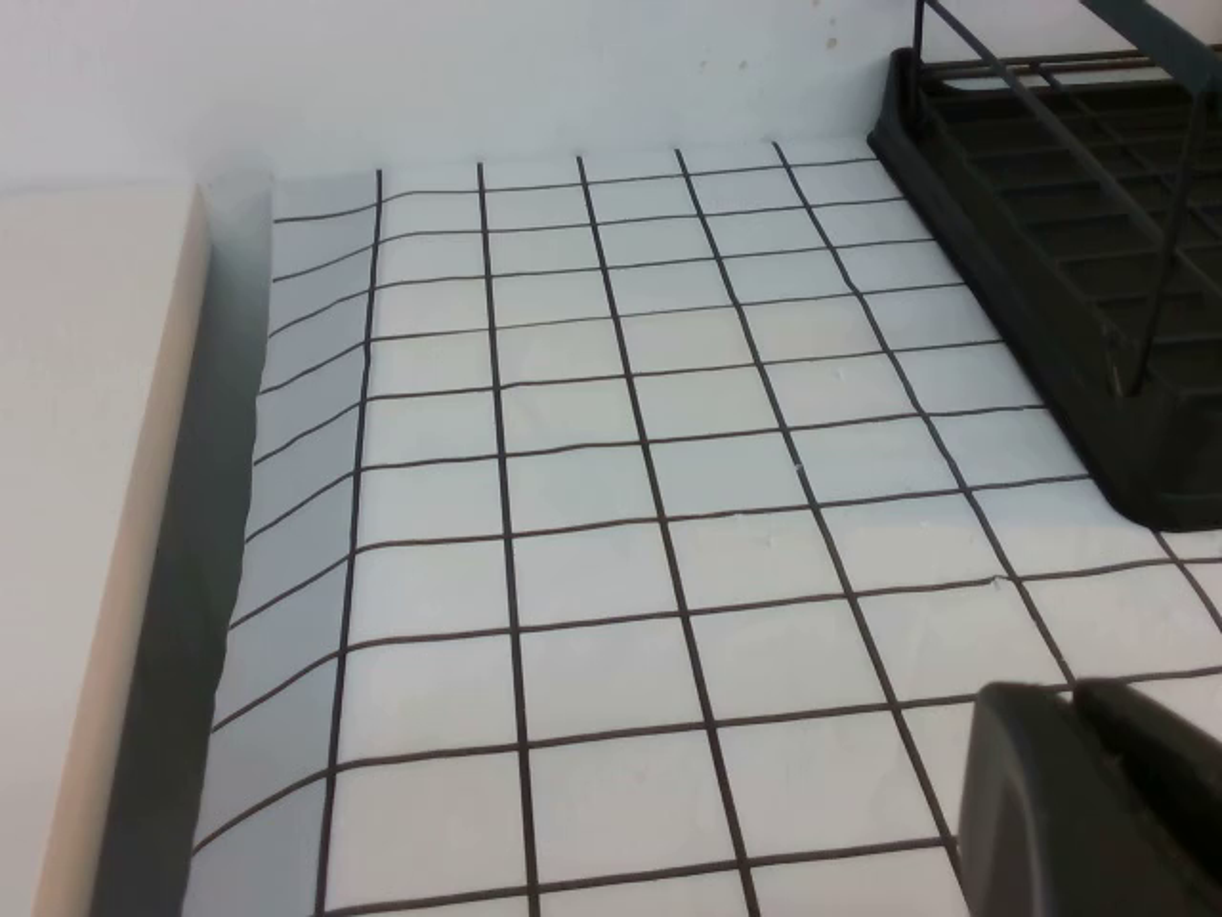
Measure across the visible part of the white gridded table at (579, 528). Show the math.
Physical size ≈ 28.0 cm
Endpoints: (249, 528), (1140, 528)
Apparent size = 1140 − 249 = 891 px
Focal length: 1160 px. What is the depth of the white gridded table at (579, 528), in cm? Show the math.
Distance = focal length × physical size / apparent size = 1160 × 28.0 / 891 = 36.5 cm
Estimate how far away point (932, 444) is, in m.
0.39
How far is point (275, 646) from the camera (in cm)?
33.1
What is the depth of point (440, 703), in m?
0.31
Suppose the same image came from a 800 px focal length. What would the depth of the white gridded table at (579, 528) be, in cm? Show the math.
Distance = focal length × physical size / apparent size = 800 × 28.0 / 891 = 25.1 cm
